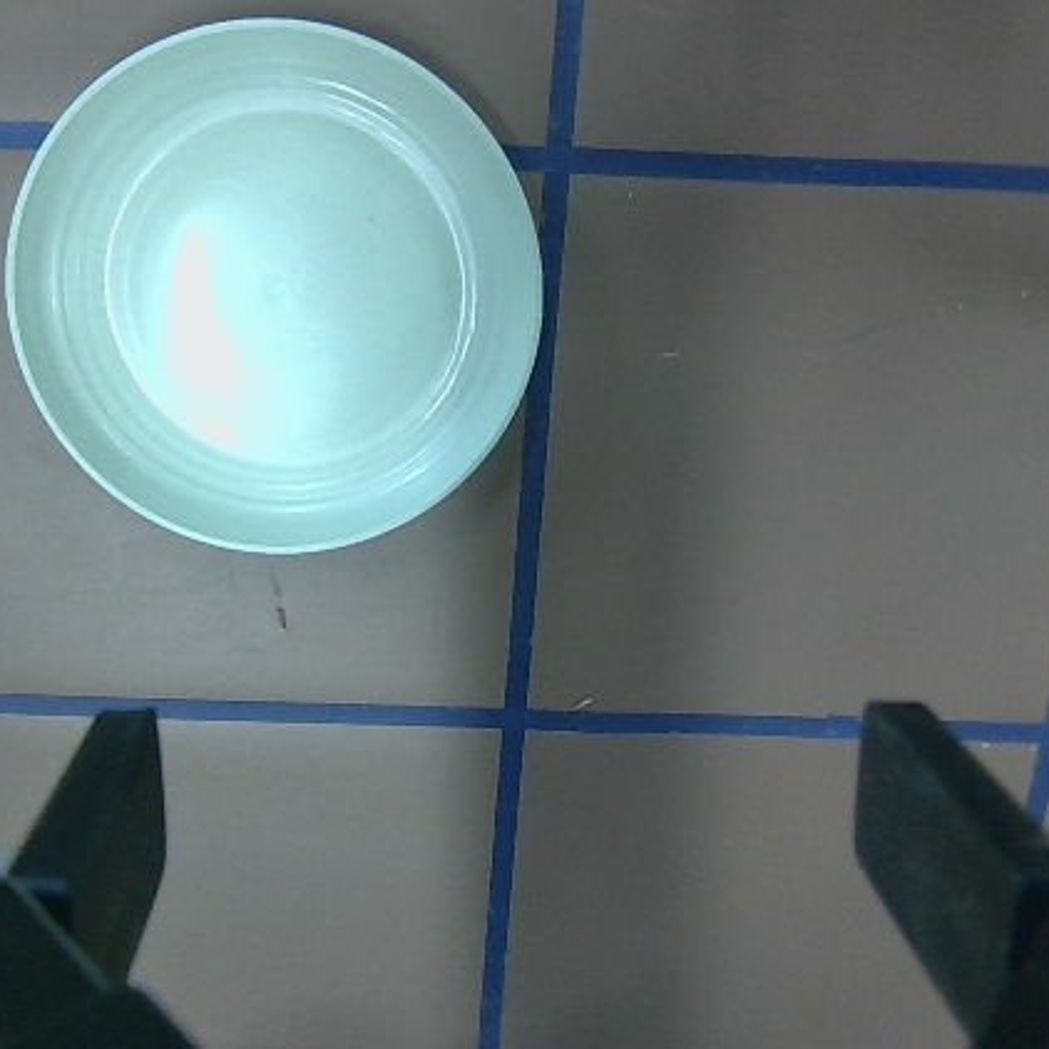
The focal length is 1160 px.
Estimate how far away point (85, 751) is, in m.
0.131
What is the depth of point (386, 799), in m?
0.516
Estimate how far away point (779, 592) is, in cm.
49.2
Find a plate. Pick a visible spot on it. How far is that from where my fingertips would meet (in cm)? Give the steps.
Where the fingertips would meet: pixel (508, 731), depth ≈ 15.9 cm
Plate: pixel (274, 279), depth ≈ 44.5 cm
Forward = object depth - fingertip depth = 44.5 - 15.9 = 28.6 cm
Right of the fingertips ≈ -6.9 cm
Down from the fingertips ≈ -10.4 cm
Total distance = sqrt(forward^2 + right^2 + down^2) = sqrt(28.6^2 + (-6.9)^2 + (-10.4)^2) = 31.2 cm
